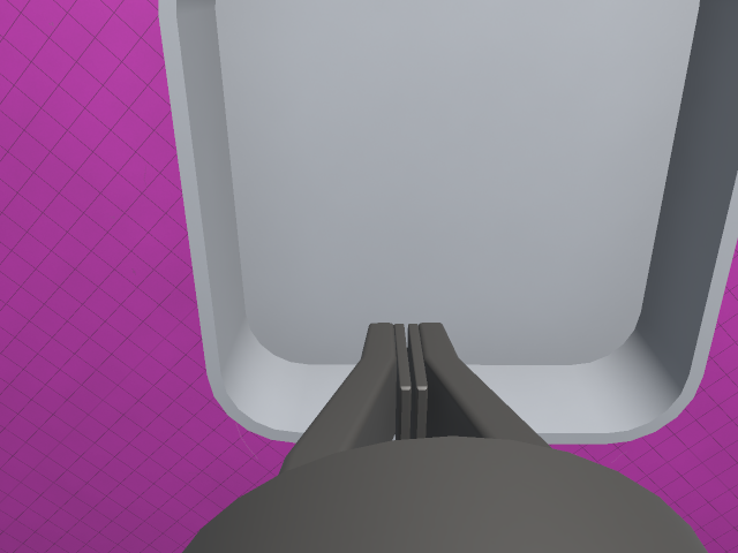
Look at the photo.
How far off is the bin at (459, 197) from pixel (29, 310)? In millimeters, please. About 229 mm.
Can you tell how far the bin at (459, 197) is from the camera? In millimeters, please. Close to 303 mm.
Please report the distance between the lens and pixel (40, 440). In millimeters, please. It's roughly 371 mm from the lens.
